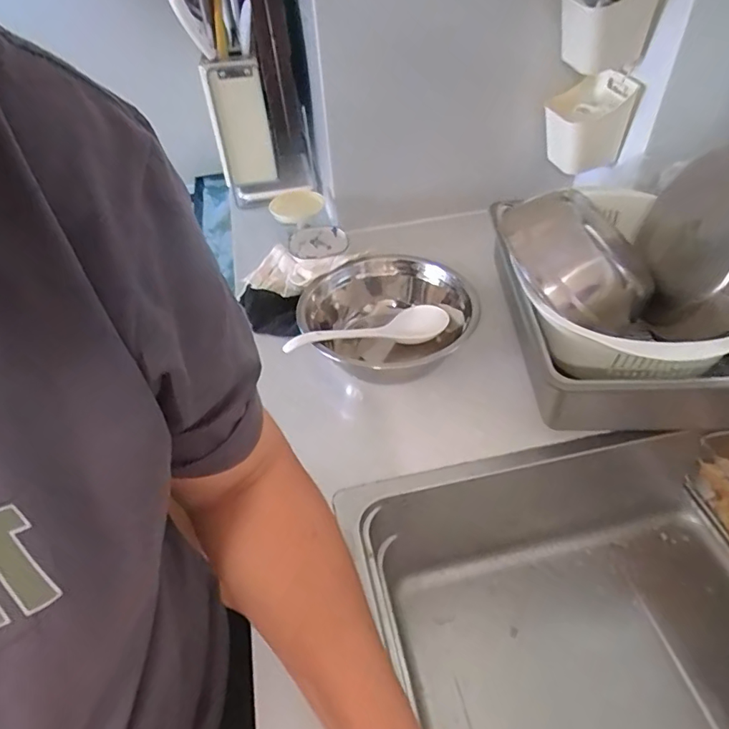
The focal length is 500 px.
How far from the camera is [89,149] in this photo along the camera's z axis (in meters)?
0.176

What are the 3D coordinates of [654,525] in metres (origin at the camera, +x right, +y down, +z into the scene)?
(0.357, 0.197, 0.619)

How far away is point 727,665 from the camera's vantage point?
53.0cm

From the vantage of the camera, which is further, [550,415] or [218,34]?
[218,34]

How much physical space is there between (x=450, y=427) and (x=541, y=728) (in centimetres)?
31.8

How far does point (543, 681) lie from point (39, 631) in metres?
0.525

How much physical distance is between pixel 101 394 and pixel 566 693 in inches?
22.47

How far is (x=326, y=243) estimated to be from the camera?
2.547 feet

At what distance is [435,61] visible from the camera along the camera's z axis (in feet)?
2.359

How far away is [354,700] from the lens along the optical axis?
0.307m

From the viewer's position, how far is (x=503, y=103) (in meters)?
0.711

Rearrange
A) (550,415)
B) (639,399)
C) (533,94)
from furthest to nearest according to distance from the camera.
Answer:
(533,94), (550,415), (639,399)

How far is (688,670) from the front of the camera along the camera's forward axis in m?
0.530

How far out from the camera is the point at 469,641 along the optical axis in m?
0.564

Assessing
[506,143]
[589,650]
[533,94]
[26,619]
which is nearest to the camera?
[26,619]

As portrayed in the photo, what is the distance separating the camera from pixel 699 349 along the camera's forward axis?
0.427 metres

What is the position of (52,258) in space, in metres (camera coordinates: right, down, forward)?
(-0.103, -0.035, 0.167)

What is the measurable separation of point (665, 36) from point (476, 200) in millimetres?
318

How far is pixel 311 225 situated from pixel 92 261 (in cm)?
64.4

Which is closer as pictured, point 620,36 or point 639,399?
point 639,399

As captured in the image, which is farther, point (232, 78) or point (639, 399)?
point (232, 78)

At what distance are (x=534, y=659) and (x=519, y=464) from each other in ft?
0.749

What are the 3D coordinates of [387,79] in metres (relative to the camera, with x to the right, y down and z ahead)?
(0.036, -0.446, 0.789)
